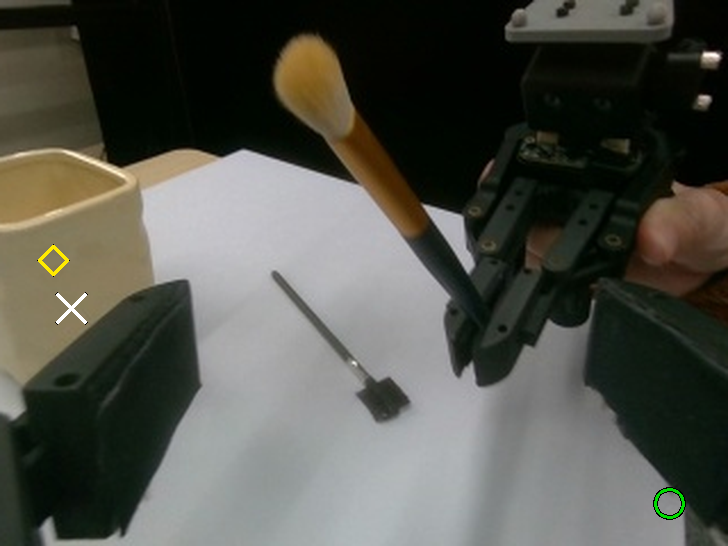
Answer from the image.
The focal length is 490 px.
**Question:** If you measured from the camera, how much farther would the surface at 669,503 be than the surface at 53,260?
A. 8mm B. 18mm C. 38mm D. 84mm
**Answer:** C.

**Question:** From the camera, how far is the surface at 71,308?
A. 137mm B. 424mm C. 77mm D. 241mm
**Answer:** D.

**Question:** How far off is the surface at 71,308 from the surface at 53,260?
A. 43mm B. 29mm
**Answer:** B.

